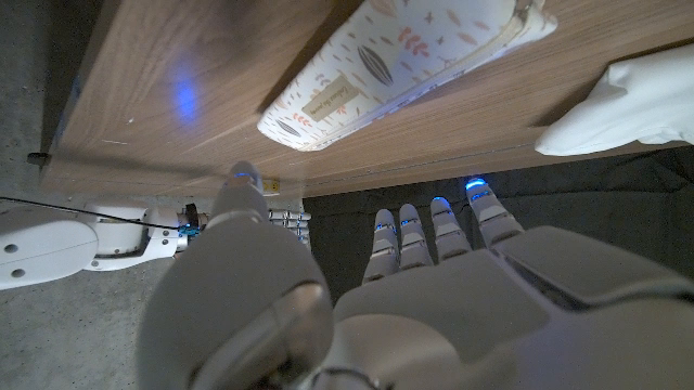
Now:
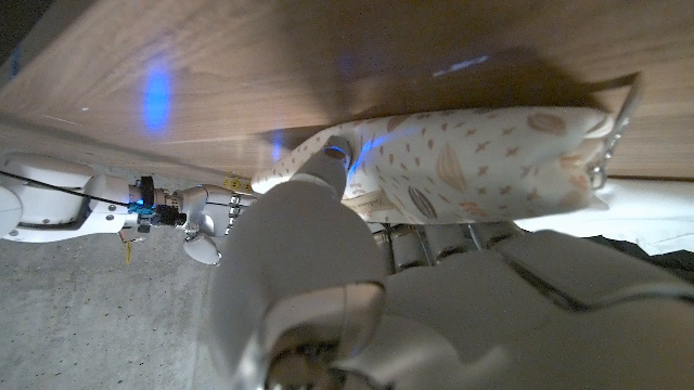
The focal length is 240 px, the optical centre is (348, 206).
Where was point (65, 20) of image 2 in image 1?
[109, 16]
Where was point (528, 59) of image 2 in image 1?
out of view
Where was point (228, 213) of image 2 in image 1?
hidden
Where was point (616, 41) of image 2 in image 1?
out of view
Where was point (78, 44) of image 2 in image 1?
[120, 41]
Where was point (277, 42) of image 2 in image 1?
out of view
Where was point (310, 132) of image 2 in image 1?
hidden
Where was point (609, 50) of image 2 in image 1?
out of view
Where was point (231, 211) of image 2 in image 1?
hidden
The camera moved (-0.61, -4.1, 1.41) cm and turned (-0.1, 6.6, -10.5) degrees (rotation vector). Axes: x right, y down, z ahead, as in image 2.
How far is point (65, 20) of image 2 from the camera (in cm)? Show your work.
Match in image 1: (109, 16)
Lens distortion: small, but non-square pixels can throw off triangulation
Depth ≈ 8.6 cm
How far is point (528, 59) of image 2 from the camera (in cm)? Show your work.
Match in image 1: out of view, so can't triangulate
Depth ≈ 7.2 cm
